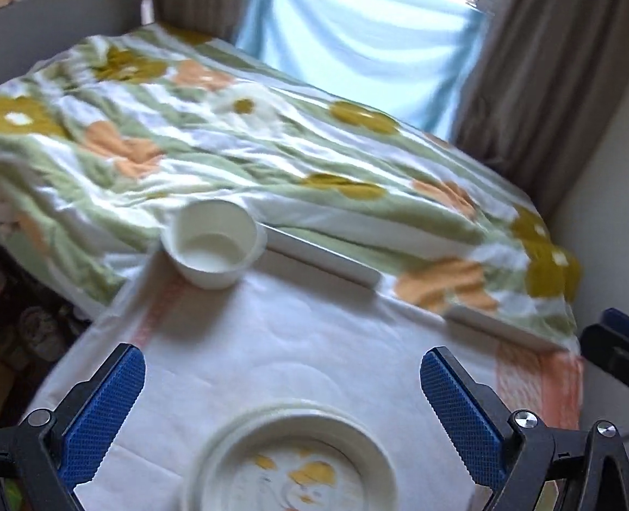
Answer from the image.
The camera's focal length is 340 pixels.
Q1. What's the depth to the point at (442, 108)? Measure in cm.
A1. 133.3 centimetres.

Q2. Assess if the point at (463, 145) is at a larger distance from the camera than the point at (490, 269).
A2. Yes.

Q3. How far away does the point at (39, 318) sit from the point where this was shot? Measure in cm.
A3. 77.9 centimetres.

